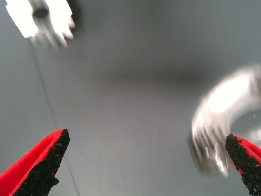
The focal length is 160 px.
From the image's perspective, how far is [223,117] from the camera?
0.190 metres

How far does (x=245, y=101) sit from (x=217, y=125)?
42 millimetres

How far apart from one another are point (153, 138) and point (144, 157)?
42 mm

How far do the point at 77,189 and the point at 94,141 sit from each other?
0.437 feet

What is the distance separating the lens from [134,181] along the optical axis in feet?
0.888

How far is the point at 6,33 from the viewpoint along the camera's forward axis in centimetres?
13.9

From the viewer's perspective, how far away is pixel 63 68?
15.8cm

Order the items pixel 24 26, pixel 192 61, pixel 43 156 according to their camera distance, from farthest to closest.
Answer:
pixel 192 61 → pixel 24 26 → pixel 43 156

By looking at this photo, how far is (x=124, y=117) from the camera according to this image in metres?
0.192

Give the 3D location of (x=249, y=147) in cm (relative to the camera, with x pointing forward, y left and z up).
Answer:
(8.1, -6.0, -2.4)

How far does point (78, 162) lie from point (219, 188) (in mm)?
252

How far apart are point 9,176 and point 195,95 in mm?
167

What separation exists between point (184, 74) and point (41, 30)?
0.456 feet

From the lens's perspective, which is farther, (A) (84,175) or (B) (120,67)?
(A) (84,175)

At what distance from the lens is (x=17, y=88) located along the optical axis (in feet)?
0.557

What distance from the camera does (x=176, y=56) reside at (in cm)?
15.3

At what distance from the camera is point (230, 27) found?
13.9 centimetres

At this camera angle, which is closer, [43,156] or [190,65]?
[43,156]

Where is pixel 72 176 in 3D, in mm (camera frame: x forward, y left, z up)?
(261, 100, -125)

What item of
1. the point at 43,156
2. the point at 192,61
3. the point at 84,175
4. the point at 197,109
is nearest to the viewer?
the point at 43,156

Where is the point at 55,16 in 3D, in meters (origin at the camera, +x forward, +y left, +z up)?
(0.131, 0.064, 0.069)

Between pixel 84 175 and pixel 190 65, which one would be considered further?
pixel 84 175

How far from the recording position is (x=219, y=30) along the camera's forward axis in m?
0.141
